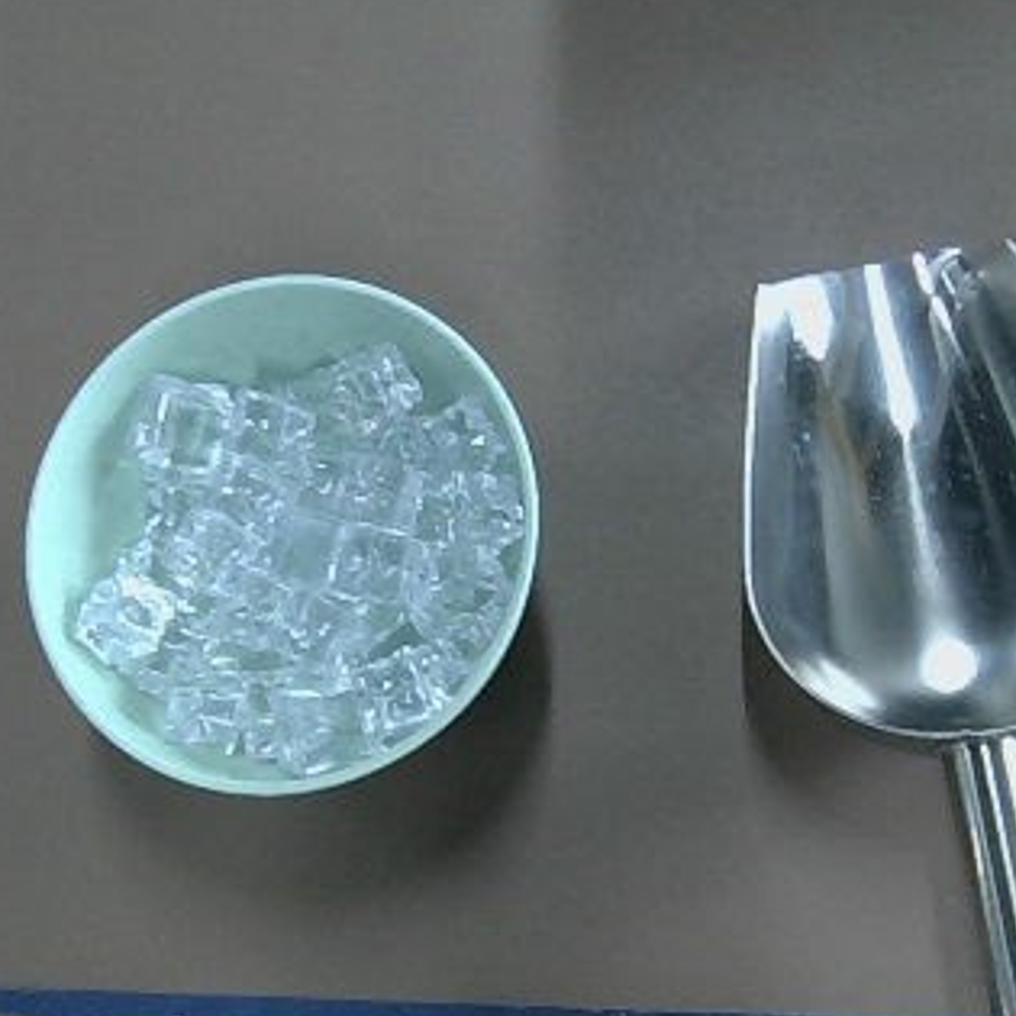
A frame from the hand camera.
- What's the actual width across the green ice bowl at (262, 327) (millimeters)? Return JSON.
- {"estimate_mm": 135}
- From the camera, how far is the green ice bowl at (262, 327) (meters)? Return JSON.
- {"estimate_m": 0.398}
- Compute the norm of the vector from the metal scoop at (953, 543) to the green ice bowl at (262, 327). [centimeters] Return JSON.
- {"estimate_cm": 19.0}
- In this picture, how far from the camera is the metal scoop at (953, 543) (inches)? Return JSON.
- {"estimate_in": 15.0}
